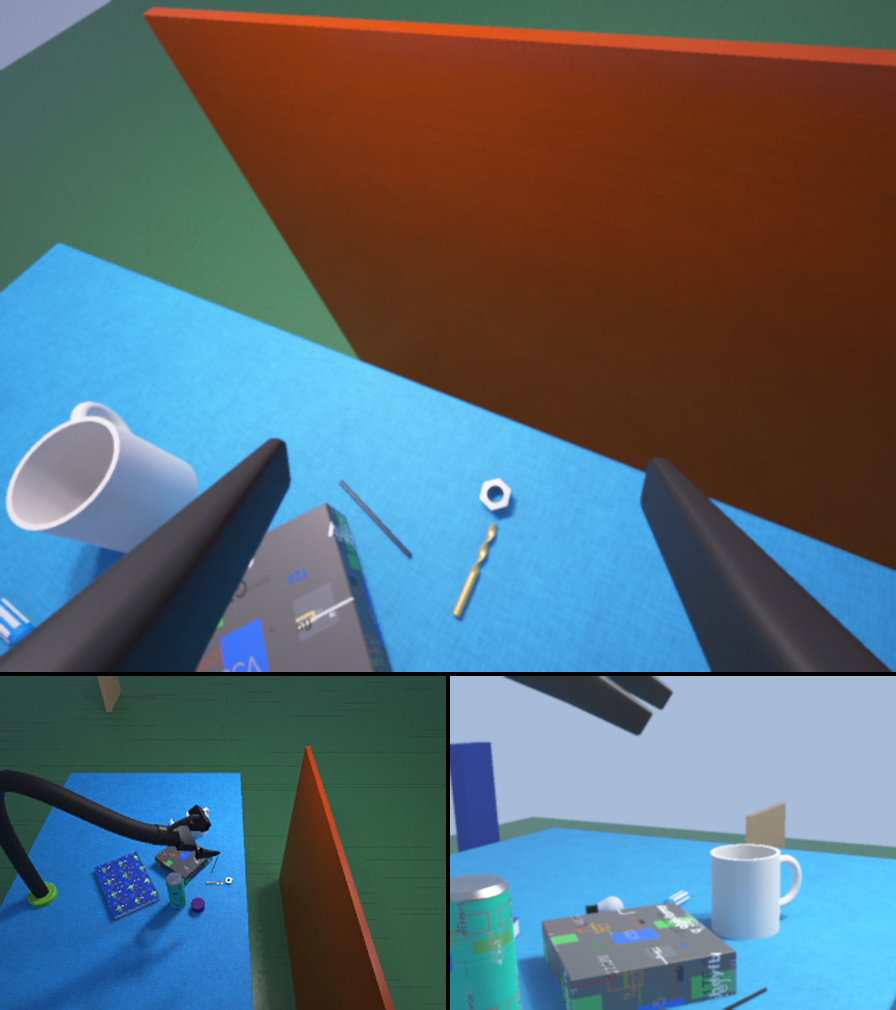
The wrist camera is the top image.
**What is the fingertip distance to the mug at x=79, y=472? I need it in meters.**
around 0.381 m

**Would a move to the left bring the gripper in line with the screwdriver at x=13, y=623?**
yes

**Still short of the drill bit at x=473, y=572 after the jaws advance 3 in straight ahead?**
yes

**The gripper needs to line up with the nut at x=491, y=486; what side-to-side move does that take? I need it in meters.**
0.018 m right

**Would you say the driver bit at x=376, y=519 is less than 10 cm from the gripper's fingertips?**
no

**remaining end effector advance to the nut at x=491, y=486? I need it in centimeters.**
around 18.4 cm

